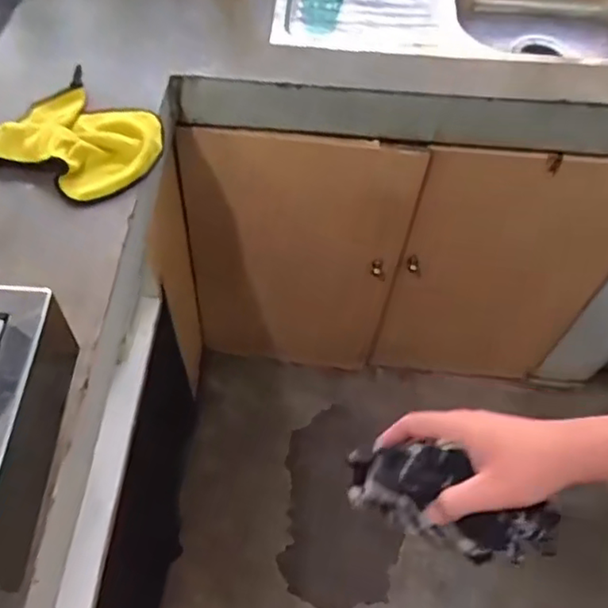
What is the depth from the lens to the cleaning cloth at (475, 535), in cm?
47.2
